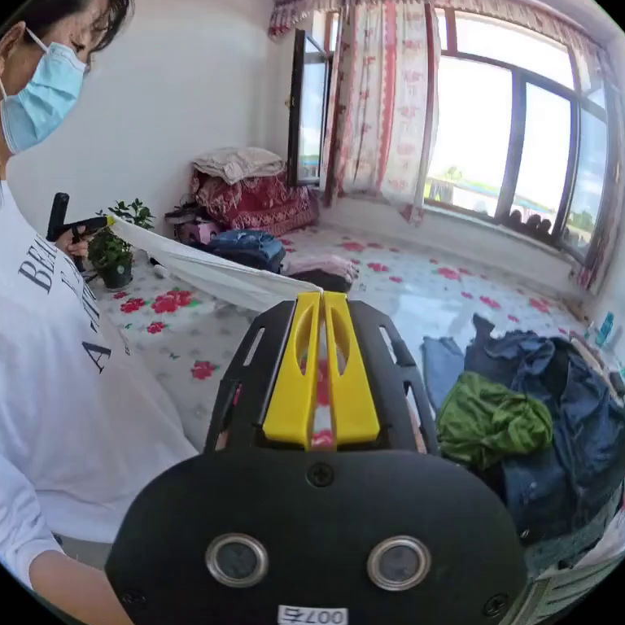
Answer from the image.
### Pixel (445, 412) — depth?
60.8 centimeters.

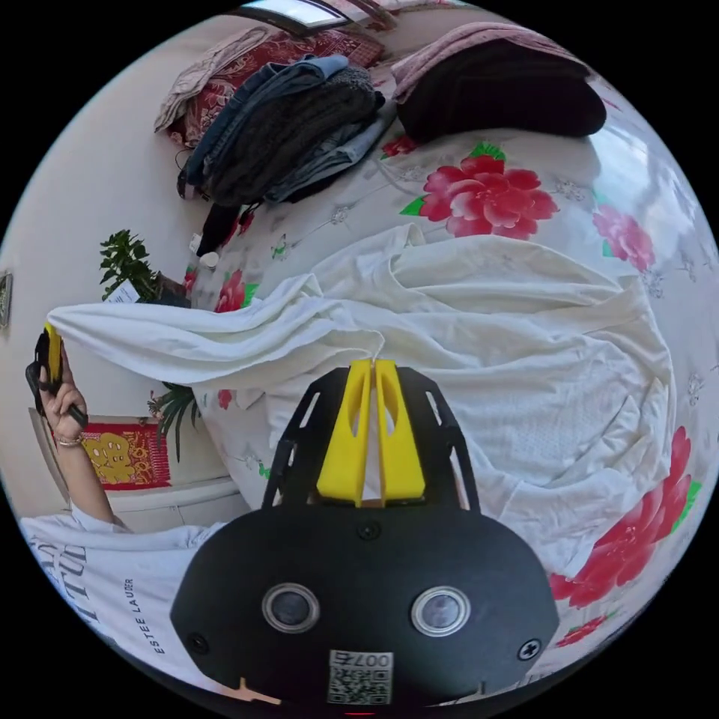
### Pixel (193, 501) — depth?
139.1 centimeters.

